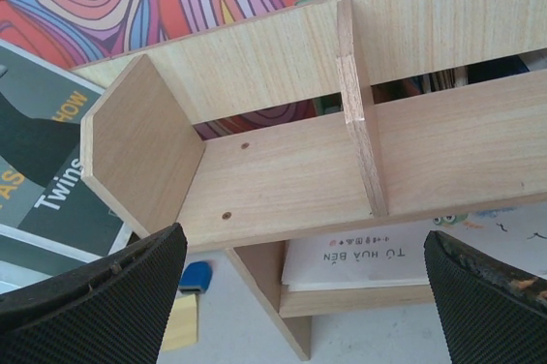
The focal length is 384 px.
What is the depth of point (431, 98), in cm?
36.3
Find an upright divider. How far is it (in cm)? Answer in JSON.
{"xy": [360, 121], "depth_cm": 22.2}
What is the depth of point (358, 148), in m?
0.238
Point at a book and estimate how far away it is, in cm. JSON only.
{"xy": [388, 256], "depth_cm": 38.5}
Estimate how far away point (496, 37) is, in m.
0.319
